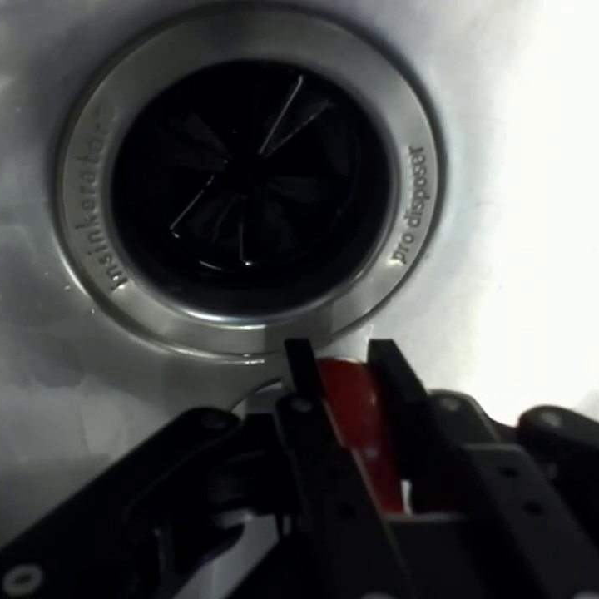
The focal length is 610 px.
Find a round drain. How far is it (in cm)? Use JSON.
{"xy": [248, 177], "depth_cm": 20.2}
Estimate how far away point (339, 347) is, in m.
0.22
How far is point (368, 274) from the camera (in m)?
0.20
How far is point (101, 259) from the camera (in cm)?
19.4
